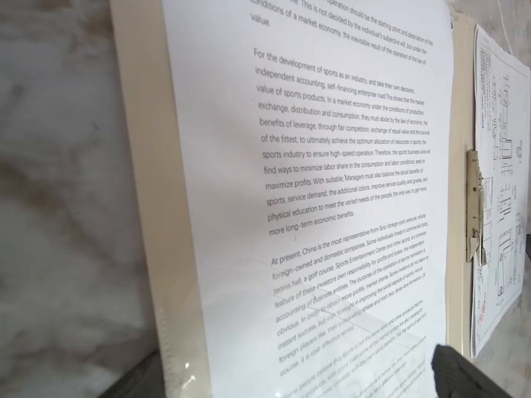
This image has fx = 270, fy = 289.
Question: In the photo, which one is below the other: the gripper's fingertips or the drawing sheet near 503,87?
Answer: The gripper's fingertips appear below the drawing sheet near 503,87 in the photo.

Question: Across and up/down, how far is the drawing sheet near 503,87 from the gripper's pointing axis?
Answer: Go 23.9 cm to the right and 6.8 cm up.

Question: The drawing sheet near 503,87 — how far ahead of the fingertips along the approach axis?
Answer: That'd be 27.3 cm.

